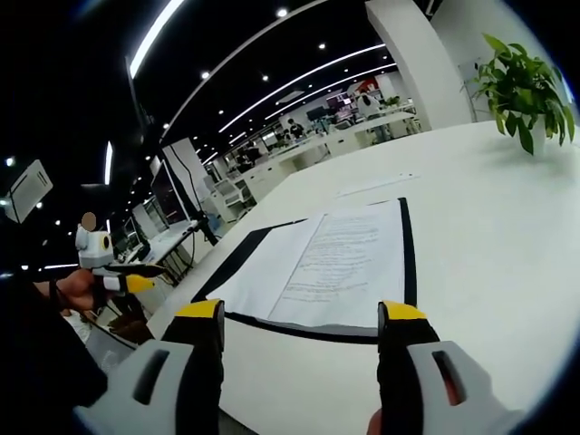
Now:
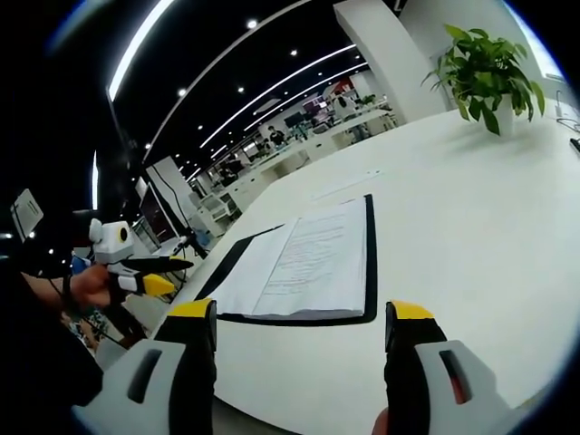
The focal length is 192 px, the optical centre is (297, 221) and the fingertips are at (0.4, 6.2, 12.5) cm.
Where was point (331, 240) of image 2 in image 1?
[363, 244]
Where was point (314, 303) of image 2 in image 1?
[345, 316]
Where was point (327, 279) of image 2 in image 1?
[362, 290]
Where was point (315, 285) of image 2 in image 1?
[347, 294]
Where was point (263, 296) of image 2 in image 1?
[281, 300]
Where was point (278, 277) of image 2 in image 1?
[301, 280]
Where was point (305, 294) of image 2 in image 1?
[335, 305]
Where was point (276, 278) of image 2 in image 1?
[298, 281]
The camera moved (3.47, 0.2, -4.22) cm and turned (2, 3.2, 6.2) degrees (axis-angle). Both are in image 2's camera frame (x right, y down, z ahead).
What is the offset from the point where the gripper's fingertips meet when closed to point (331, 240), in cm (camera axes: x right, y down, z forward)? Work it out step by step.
Same point in image 1: (363, 244)
Lens distortion: too large to triangulate
Depth by eye ~ 35.4 cm
Right of the camera = (x - centre x) * depth / focal length = (331 - 297) * 35.4 / 192 = 6.3 cm
Down from the camera = (y - centre y) * depth / focal length = (240 - 221) * 35.4 / 192 = 3.5 cm
From the fingertips = (right, down, depth) - fingertips = (6.3, 3.5, 35.4) - (0.4, 6.2, 12.5) = (5.9, -2.7, 22.9) cm
Would the fingertips close on that exact spot? no
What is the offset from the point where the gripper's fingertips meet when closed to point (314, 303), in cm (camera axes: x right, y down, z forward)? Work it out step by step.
Same point in image 1: (345, 316)
Lens distortion: too large to triangulate
Depth by eye ~ 24.2 cm
Right of the camera ~ 2.3 cm
Down from the camera ~ 11.0 cm
From the fingertips = (right, down, depth) - fingertips = (2.3, 11.0, 24.2) - (0.4, 6.2, 12.5) = (1.9, 4.8, 11.7) cm
Would the fingertips close on that exact spot? no
